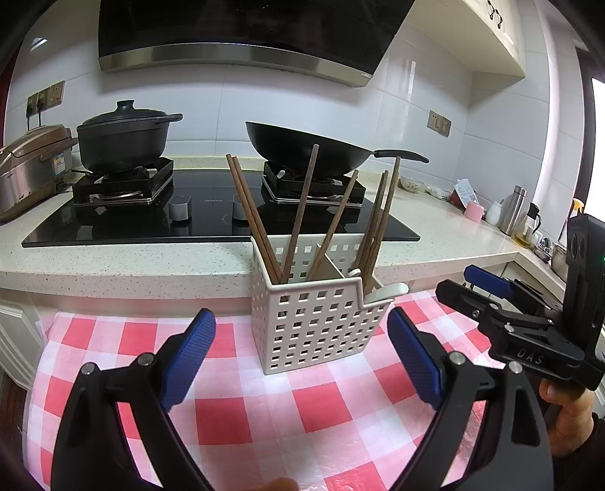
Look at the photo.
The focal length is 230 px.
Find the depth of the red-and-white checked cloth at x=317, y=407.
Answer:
0.219 m
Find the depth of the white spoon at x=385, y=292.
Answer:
0.246 m
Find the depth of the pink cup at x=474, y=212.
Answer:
0.758 m
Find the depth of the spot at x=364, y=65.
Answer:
0.565 m
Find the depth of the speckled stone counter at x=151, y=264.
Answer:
0.240 m
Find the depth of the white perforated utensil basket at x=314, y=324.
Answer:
0.219 m
